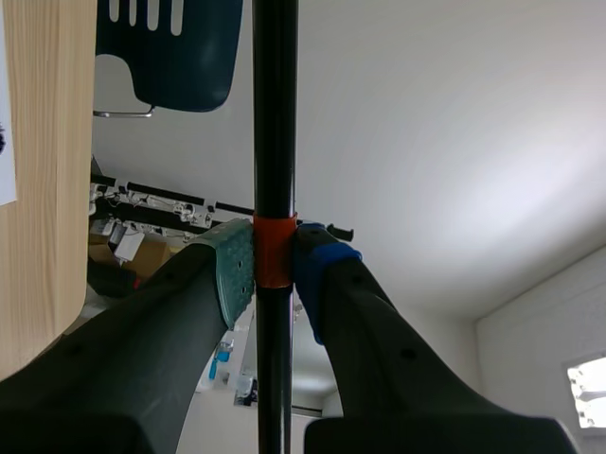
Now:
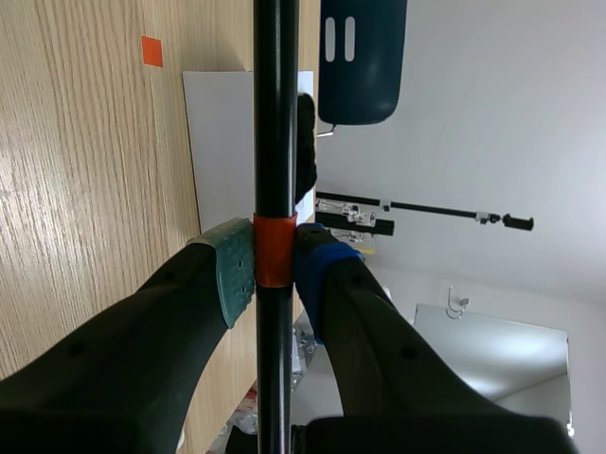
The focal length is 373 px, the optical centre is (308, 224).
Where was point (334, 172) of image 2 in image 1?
[167, 165]
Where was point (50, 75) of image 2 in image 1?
out of view
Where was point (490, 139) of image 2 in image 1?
[326, 151]
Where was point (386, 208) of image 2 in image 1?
[211, 209]
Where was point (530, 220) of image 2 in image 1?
[351, 232]
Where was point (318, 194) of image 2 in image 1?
[131, 185]
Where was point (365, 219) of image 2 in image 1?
[200, 220]
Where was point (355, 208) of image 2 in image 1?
[189, 207]
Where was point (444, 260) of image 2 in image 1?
hidden
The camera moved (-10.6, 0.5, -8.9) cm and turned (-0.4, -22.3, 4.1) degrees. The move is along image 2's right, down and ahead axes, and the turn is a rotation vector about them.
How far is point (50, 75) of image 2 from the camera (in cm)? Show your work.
In image 1: out of view, so can't triangulate
Depth ~ 20.3 cm
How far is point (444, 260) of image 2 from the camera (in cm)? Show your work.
In image 1: hidden, so can't triangulate
Depth ~ 229.7 cm
